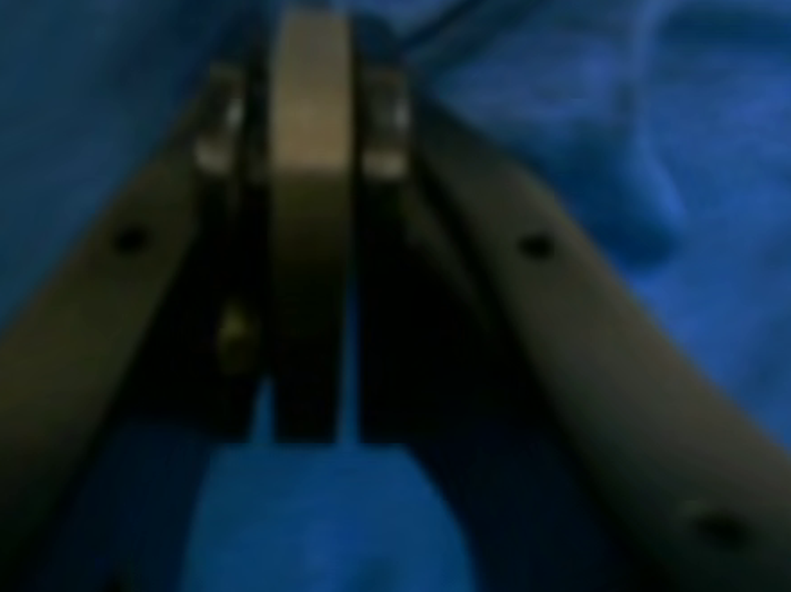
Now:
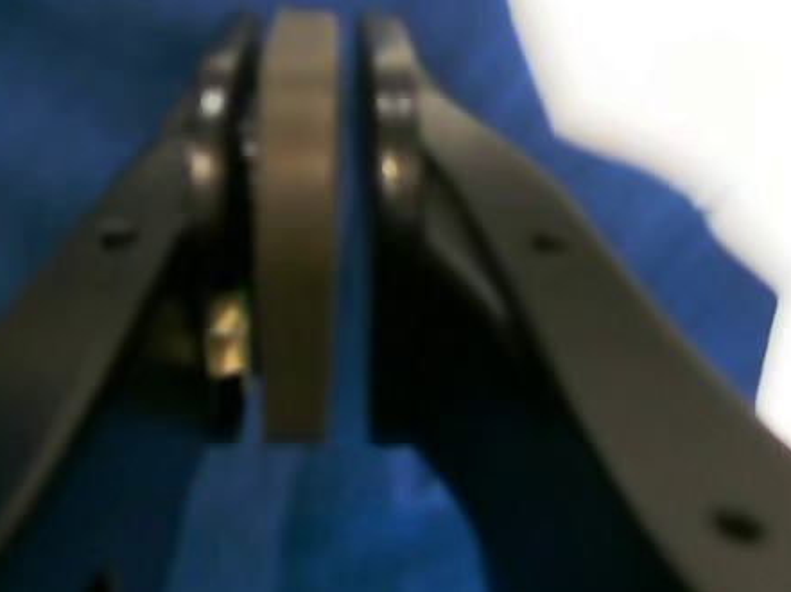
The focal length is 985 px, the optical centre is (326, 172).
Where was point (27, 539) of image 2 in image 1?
on the gripper
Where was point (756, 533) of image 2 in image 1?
on the gripper
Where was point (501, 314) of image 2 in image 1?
on the gripper
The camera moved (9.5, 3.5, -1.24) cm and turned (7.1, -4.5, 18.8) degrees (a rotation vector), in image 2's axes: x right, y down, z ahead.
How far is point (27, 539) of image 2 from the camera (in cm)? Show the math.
Match in image 1: it moves with the camera, so can't triangulate
Estimated depth ≈ 5.6 cm
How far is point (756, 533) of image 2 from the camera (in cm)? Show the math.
Match in image 1: it moves with the camera, so can't triangulate
Estimated depth ≈ 5.6 cm
